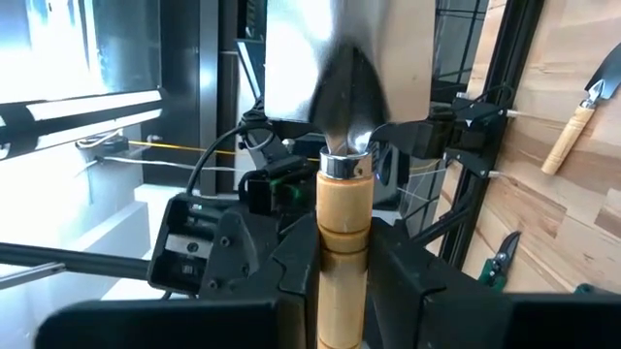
the spot at pixel (x=160, y=202) vs the wooden-handled trowel near (x=346, y=174) closest: the wooden-handled trowel near (x=346, y=174)
the spot at pixel (x=502, y=288)-the spot at pixel (x=112, y=206) closer to camera: the spot at pixel (x=502, y=288)
the spot at pixel (x=109, y=99) camera depth: 73.7 inches
depth at the spot at pixel (x=523, y=168): 19.0 inches
measured depth of the spot at pixel (x=388, y=248): 3.1 inches
the spot at pixel (x=103, y=61) distance to camera: 117.2 inches
